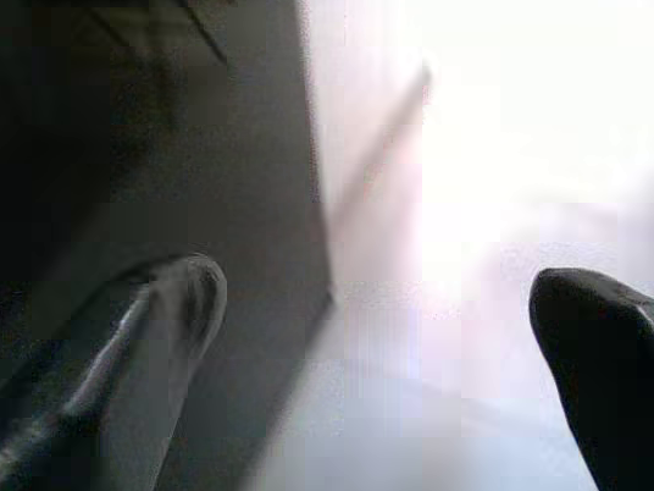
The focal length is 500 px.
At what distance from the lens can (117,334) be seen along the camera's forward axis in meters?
0.067

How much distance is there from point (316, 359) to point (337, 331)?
91mm

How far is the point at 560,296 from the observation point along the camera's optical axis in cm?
9.0

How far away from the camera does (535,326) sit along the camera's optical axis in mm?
101

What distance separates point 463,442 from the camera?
816 millimetres

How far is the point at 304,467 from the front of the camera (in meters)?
0.827

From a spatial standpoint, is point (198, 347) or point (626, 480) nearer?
point (626, 480)

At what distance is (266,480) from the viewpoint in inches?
30.65

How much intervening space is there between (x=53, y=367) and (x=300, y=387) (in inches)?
31.63

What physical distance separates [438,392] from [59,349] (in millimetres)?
883

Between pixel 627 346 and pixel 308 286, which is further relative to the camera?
pixel 308 286

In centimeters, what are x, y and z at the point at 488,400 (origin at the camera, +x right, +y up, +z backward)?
(28.6, -27.3, -85.7)

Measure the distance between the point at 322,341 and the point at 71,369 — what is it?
0.830 metres

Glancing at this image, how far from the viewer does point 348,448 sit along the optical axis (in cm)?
83.5

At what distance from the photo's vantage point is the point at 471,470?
0.789m

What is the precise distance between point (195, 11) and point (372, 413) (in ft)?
2.287

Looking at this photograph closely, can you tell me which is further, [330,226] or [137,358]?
[330,226]

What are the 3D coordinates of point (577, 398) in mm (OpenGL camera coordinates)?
(44, -27, -84)

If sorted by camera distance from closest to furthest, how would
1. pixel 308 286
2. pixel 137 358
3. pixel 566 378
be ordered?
pixel 137 358
pixel 566 378
pixel 308 286

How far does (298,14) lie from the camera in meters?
0.584

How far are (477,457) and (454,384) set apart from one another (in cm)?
13.1

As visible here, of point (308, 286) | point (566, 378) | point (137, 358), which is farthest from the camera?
point (308, 286)

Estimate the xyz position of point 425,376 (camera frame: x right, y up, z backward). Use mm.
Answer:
(182, -242, -901)
